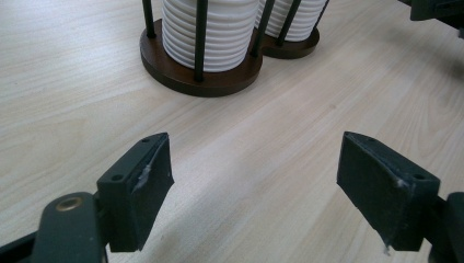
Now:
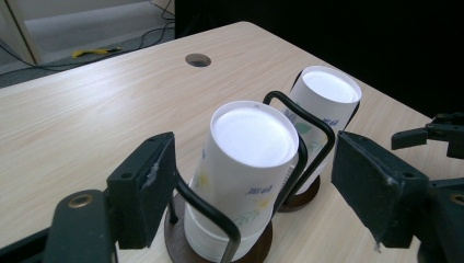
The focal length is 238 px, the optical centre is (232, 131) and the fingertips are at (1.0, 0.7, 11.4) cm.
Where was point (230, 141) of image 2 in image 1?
out of view
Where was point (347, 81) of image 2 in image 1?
out of view
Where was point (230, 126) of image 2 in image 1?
out of view
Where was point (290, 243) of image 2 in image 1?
[281, 80]
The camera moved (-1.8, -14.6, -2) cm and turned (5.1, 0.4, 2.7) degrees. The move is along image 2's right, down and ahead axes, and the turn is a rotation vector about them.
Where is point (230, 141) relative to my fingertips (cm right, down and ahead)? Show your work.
In image 1: out of view, so can't triangulate
Depth by eye ≈ 13.2 cm
Right of the camera = (x − centre x) × depth ÷ focal length = (230 − 232) × 13.2 ÷ 238 = -0.1 cm
Down from the camera = (y − centre y) × depth ÷ focal length = (141 − 131) × 13.2 ÷ 238 = 0.6 cm
From the fingertips = (right, down, depth) − fingertips = (-0.1, 0.6, 13.2) − (1.0, 0.7, 11.4) = (-1.1, -0.1, 1.8) cm
Would the fingertips close on that exact spot? no
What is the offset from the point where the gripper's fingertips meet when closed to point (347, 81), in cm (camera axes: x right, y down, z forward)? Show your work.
In image 1: out of view, so can't triangulate
Depth by eye ≈ 21.2 cm
Right of the camera = (x − centre x) × depth ÷ focal length = (347 − 232) × 21.2 ÷ 238 = 10.2 cm
Down from the camera = (y − centre y) × depth ÷ focal length = (81 − 131) × 21.2 ÷ 238 = -4.5 cm
From the fingertips = (right, down, depth) − fingertips = (10.2, -4.5, 21.2) − (1.0, 0.7, 11.4) = (9.2, -5.2, 9.8) cm
Would the fingertips close on that exact spot? no
